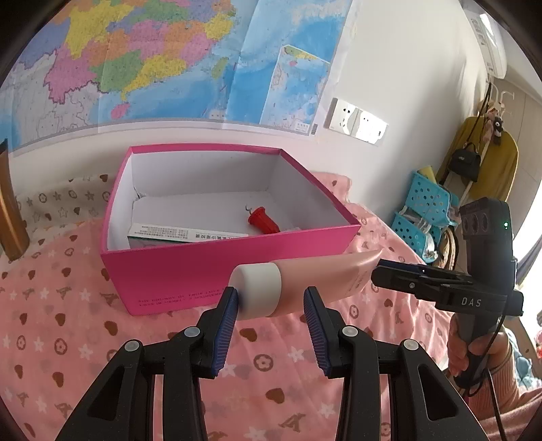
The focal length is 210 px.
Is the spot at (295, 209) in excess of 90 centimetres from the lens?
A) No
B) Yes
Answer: A
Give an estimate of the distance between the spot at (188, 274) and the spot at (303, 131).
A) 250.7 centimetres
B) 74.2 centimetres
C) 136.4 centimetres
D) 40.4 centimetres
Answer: D
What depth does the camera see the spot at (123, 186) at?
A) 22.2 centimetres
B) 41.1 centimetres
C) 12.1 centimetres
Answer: A
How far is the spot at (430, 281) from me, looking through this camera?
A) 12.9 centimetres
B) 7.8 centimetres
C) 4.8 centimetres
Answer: A
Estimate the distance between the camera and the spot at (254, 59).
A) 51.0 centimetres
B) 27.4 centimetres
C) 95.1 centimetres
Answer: B
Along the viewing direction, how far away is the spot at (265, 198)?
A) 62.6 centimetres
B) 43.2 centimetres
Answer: B
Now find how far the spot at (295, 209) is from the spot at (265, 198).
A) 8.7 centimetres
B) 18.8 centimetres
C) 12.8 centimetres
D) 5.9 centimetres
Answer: A
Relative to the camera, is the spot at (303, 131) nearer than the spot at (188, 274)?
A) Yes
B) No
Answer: B
